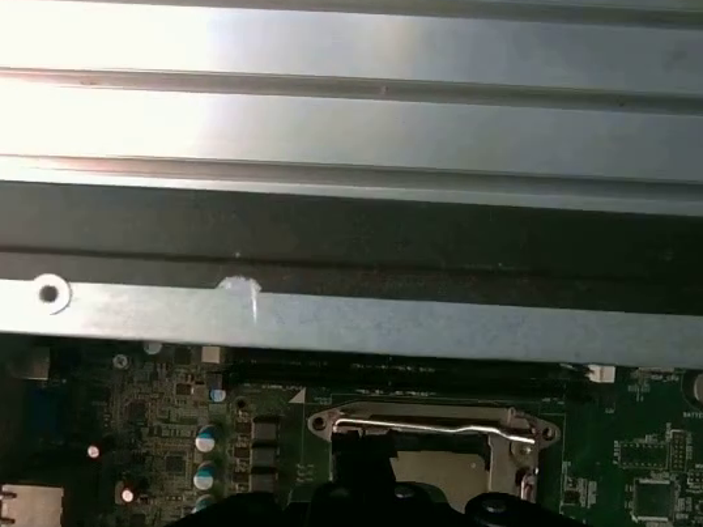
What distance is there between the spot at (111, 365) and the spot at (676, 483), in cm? approximately 24.1cm
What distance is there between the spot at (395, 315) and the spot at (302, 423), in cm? approximately 16.3cm
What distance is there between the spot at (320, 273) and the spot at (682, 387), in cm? approximately 21.7cm
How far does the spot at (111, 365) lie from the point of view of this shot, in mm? approximately 210mm
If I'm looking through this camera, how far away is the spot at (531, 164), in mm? approximately 238mm
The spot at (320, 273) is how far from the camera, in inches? approximately 2.5in
